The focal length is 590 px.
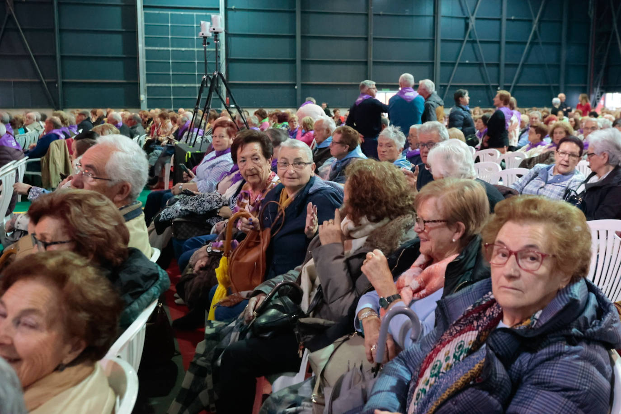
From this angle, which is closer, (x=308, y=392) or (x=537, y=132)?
(x=308, y=392)

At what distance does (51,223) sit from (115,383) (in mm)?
636

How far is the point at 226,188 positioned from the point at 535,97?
57.9 feet

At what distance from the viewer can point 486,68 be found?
1919 centimetres

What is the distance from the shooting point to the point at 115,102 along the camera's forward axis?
17.1m

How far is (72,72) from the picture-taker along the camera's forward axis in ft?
55.3

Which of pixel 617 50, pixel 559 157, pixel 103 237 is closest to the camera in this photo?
pixel 103 237

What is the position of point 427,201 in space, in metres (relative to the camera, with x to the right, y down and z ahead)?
(0.40, -0.02, 2.00)

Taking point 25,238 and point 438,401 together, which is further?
point 25,238

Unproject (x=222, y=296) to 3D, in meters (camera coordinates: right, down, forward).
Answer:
(-0.45, 0.46, 3.02)

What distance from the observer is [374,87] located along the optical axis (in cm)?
743

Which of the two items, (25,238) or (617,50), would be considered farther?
(617,50)

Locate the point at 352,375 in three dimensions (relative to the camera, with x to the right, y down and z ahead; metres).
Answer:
(0.13, 0.52, 1.81)

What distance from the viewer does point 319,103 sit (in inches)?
730

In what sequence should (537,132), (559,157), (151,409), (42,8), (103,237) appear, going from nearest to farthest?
(103,237)
(151,409)
(559,157)
(537,132)
(42,8)

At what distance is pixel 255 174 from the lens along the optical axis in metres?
3.59

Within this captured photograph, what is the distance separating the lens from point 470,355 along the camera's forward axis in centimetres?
139

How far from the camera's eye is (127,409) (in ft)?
4.48

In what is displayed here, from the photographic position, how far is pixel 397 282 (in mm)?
2100

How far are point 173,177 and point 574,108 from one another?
17338mm

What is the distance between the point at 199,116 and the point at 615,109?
12.1 metres

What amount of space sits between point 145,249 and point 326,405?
3.52 ft

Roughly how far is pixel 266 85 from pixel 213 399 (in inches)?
630
